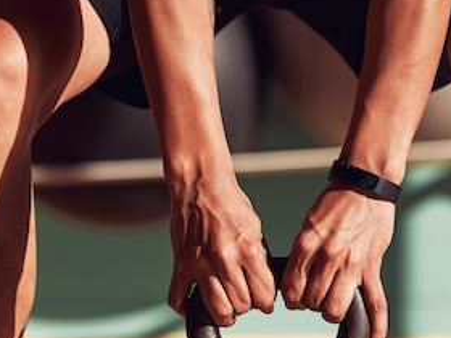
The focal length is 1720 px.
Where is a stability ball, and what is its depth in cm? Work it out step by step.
Pixel: (140, 139)
Edges: (41, 200), (258, 70)
Span in the image = √((258 − 41)² + (200 − 70)²) = 253 px
True span ≈ 51.7 cm
Distance = focal length × true span / span in the image = 1720 × 51.7 / 253 = 351.5 cm
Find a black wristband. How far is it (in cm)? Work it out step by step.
Pixel: (366, 181)
Edges: (331, 166), (398, 195)
Span in the image = √((398 − 331)² + (195 − 166)²) = 73 px
True span ≈ 8.1 cm
Distance = focal length × true span / span in the image = 1720 × 8.1 / 73 = 190.8 cm
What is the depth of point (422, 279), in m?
4.30
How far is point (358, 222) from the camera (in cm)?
186.2
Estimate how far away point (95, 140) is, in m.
3.41
